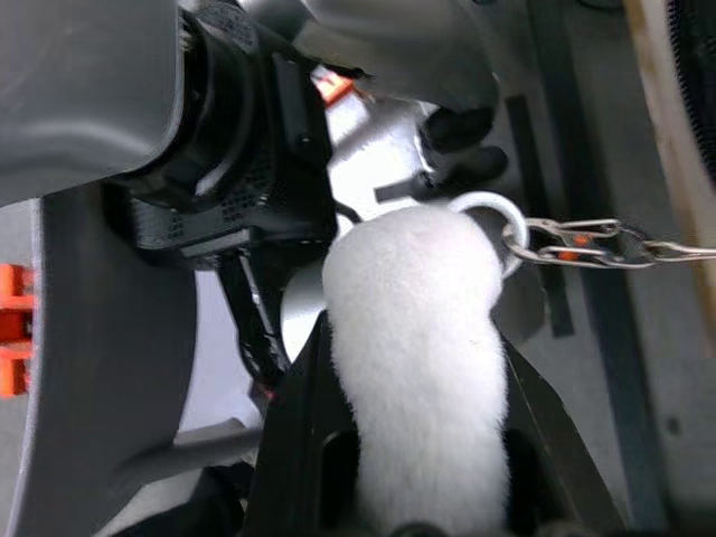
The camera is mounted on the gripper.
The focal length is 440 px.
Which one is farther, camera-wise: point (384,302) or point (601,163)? Of the pair point (384,302) and point (601,163), the one farther out is point (601,163).
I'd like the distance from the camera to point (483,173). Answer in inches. The z-distance from the camera to point (483,173) is 30.7 inches.
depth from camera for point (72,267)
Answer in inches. Point (72,267) lies at roughly 7.8 inches from the camera.
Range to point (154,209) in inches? The range from the camera to point (154,209) is 7.6 inches.
